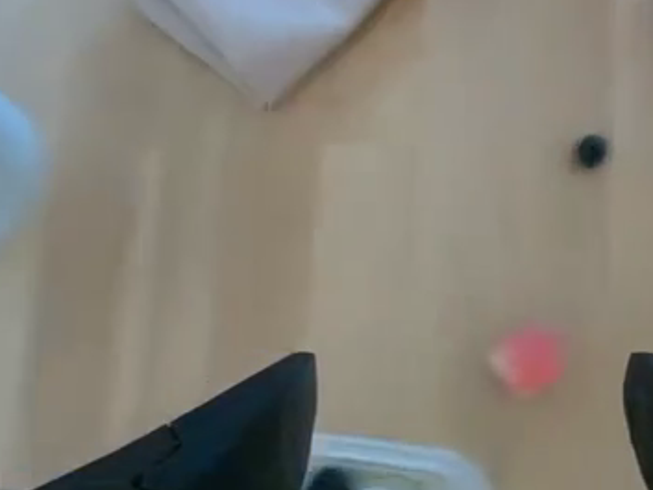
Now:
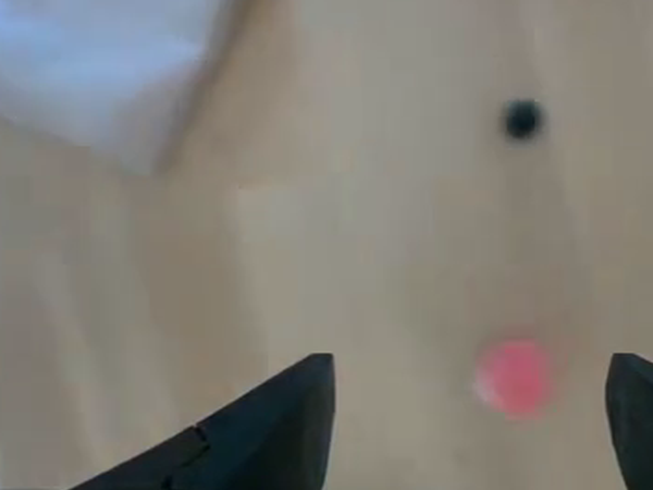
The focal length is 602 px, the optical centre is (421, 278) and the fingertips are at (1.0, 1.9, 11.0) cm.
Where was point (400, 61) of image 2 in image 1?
[501, 81]
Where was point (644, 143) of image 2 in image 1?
out of view
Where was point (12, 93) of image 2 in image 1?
[181, 14]
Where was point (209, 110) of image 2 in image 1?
[332, 74]
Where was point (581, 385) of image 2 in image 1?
[589, 381]
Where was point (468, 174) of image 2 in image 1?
[533, 185]
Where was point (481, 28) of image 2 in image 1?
[575, 74]
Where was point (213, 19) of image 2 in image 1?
[361, 3]
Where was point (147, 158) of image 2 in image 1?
[270, 97]
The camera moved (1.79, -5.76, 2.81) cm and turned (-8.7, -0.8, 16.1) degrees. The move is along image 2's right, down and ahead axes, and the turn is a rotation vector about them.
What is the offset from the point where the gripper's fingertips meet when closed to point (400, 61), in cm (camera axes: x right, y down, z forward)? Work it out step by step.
In image 1: (501, 81)
Lens distortion: small
Without the rotation = (501, 81) rotated by (8.7, 0.8, -16.1) degrees = (440, -43)
Disparity in y = -43 − 61 = -104 px
Pixels from centre = -43 − 278 = -321 px
Depth = (focal length × move down − pixels from centre × move ahead) ÷ disparity = (602 × (-5.76) − (-321) × 2.81) ÷ (-104) = (-3467.52 − (-902.01)) ÷ (-104) = -2565.51 ÷ (-104) = 24.7 cm
Right of the camera = (x − centre x) × depth ÷ focal length = (400 − 421) × 24.7 ÷ 602 = -0.9 cm
Down from the camera = (y − centre y) × depth ÷ focal length = (61 − 278) × 24.7 ÷ 602 = -8.9 cm
Offset = (right, down, depth) − fingertips = (-0.9, -8.9, 24.7) − (1.0, 1.9, 11.0) = (-1.9, -10.8, 13.7) cm
Between the fingers? no
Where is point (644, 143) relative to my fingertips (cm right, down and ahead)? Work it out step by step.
In image 1: out of view, so can't triangulate
Estimated depth ≈ 23.7 cm
Right of the camera = (x − centre x) × depth ÷ focal length = (644 − 421) × 23.7 ÷ 602 = 8.8 cm
Down from the camera = (y − centre y) × depth ÷ focal length = (143 − 278) × 23.7 ÷ 602 = -5.3 cm
Offset = (right, down, depth) − fingertips = (8.8, -5.3, 23.7) − (1.0, 1.9, 11.0) = (7.8, -7.2, 12.7) cm
Between the fingers? no
